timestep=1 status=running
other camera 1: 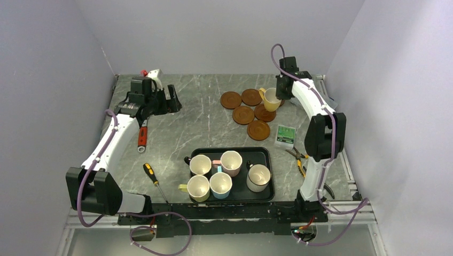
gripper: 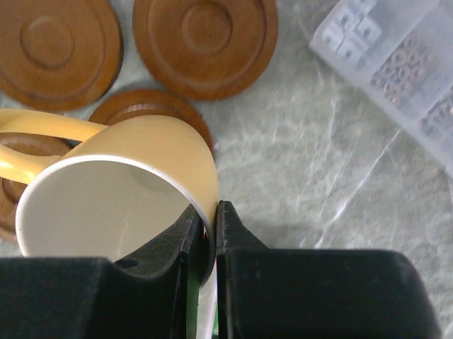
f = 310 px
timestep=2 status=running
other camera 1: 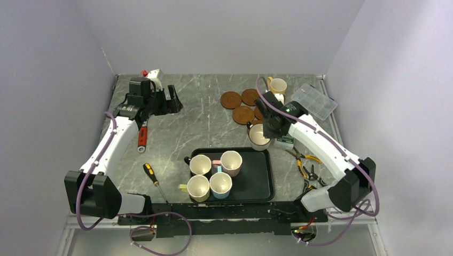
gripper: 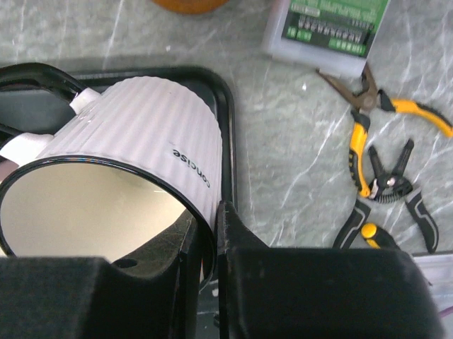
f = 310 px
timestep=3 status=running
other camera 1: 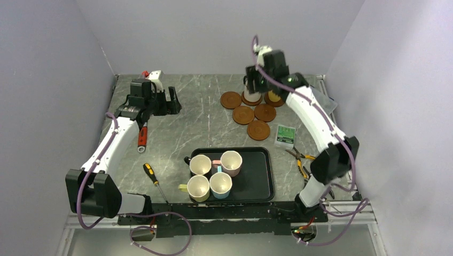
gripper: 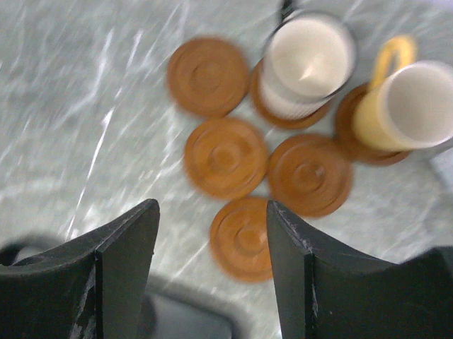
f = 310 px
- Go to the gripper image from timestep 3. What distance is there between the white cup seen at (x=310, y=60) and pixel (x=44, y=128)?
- Roughly 35.9 cm
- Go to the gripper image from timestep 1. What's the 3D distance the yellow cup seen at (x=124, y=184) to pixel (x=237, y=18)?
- Roughly 15.0 cm
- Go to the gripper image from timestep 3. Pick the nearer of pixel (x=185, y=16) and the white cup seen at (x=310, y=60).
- The white cup seen at (x=310, y=60)
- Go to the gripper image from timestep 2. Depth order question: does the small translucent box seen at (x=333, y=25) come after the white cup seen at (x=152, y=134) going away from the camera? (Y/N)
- Y
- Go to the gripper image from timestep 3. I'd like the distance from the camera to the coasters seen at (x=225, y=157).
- Roughly 40.1 cm
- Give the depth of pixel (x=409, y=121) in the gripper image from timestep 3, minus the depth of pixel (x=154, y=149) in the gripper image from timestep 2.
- 21.4 cm
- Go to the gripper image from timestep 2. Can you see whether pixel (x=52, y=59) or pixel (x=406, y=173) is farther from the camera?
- Pixel (x=406, y=173)
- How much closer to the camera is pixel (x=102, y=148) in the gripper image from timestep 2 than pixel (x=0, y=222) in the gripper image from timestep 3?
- 31.7 cm
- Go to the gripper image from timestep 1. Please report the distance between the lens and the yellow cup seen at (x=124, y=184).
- Roughly 18.6 cm
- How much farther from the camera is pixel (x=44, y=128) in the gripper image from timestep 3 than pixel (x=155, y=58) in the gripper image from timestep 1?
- 18.5 cm
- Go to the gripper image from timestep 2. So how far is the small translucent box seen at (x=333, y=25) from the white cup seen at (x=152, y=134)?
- Roughly 19.7 cm
